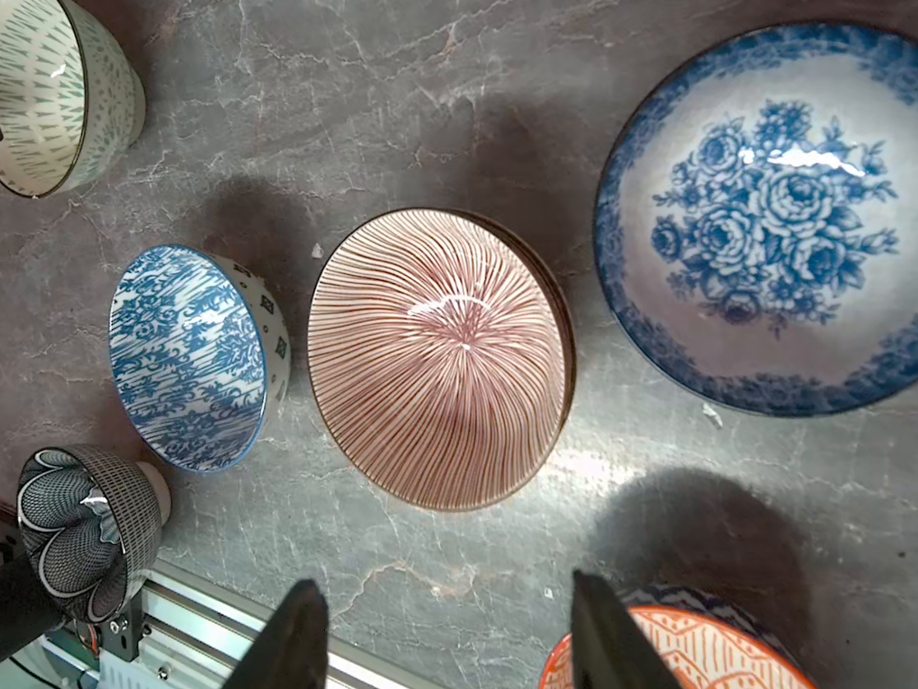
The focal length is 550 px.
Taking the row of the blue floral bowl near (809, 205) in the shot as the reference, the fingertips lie below it.
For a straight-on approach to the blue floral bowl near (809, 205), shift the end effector 5.6 inches to the right and 0.8 inches up.
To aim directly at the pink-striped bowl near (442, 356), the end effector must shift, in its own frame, down.
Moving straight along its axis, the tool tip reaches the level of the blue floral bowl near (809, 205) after 5.8 inches.
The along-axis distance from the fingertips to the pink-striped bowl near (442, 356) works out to 6.4 inches.
